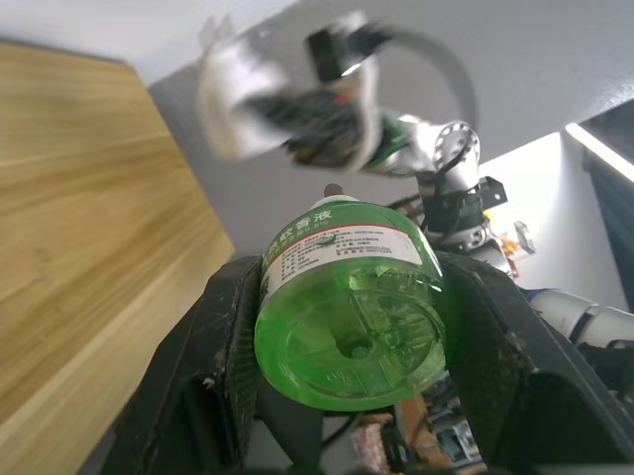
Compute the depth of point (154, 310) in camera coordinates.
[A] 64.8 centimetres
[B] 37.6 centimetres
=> [B] 37.6 centimetres
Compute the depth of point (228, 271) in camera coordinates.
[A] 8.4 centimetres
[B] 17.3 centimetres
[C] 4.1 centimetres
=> [A] 8.4 centimetres
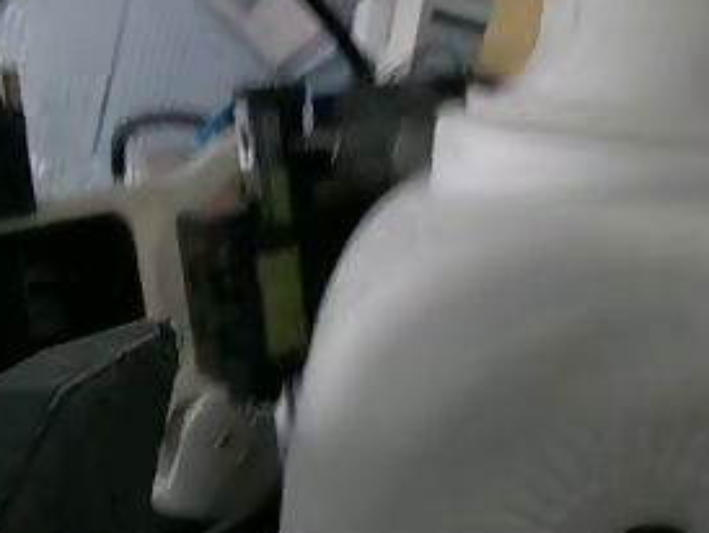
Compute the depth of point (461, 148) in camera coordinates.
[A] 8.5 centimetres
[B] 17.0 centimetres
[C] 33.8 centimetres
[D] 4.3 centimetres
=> [A] 8.5 centimetres
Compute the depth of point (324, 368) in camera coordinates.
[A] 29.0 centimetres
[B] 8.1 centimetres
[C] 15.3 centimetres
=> [B] 8.1 centimetres
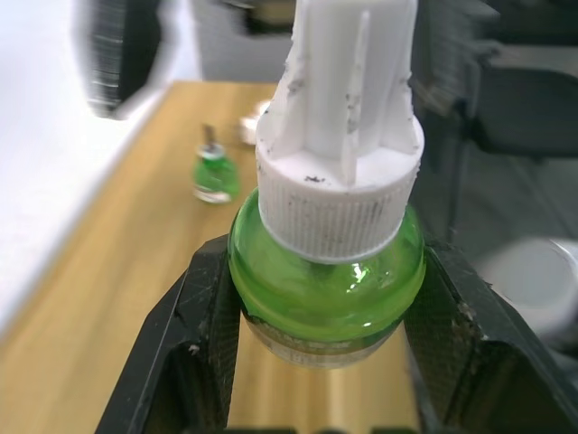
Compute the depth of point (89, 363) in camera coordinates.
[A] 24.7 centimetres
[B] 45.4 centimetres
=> [A] 24.7 centimetres
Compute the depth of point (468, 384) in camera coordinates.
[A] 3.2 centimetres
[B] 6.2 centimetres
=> [B] 6.2 centimetres
